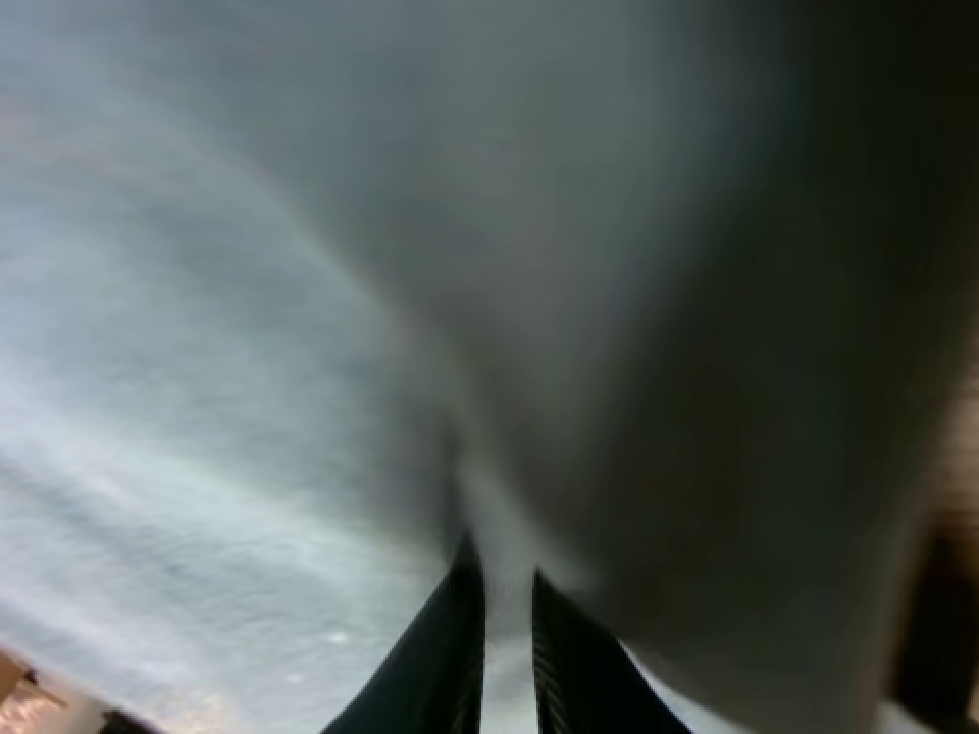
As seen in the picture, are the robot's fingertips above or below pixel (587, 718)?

above

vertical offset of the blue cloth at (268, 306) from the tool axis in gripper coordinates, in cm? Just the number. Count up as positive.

4.0

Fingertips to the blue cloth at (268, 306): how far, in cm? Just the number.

5.4

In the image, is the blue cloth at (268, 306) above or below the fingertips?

above

